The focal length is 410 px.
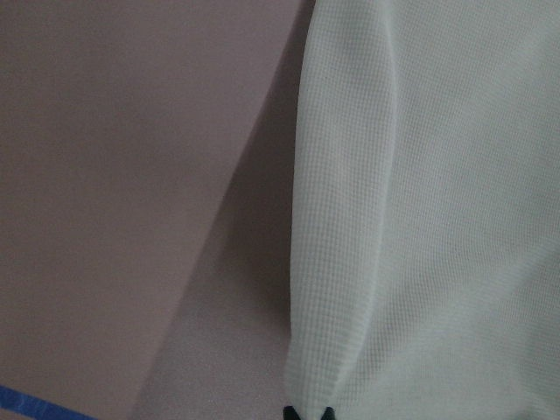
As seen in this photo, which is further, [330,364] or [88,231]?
[88,231]

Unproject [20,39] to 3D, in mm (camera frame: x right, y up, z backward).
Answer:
(-121, 81, -189)

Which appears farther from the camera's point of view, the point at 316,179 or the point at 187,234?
the point at 187,234

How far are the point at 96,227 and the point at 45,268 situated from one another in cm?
3.0

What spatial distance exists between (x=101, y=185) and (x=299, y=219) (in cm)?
10.1

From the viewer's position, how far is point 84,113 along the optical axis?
0.197m

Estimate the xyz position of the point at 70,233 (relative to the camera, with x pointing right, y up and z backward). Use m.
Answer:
(-0.102, -0.010, -0.197)

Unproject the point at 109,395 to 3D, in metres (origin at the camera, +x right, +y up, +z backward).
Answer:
(-0.086, -0.092, -0.204)

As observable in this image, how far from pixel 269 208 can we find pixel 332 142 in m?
0.053

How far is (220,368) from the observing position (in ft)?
0.709

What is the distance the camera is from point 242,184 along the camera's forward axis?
21.6 centimetres

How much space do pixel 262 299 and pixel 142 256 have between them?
0.218 feet

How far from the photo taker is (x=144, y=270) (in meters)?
0.206

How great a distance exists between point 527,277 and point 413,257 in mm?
88

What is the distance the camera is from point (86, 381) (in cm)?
20.1

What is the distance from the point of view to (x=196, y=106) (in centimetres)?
20.9

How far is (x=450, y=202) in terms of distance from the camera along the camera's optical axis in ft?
0.784

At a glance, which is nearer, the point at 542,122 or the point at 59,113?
the point at 59,113

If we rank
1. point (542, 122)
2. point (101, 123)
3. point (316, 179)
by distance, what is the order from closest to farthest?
point (316, 179) → point (101, 123) → point (542, 122)

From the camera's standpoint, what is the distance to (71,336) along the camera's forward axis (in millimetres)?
198

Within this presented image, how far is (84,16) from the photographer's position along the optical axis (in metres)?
0.195

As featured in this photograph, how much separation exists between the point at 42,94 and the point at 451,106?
0.216 meters

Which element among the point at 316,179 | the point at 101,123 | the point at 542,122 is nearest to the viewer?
the point at 316,179
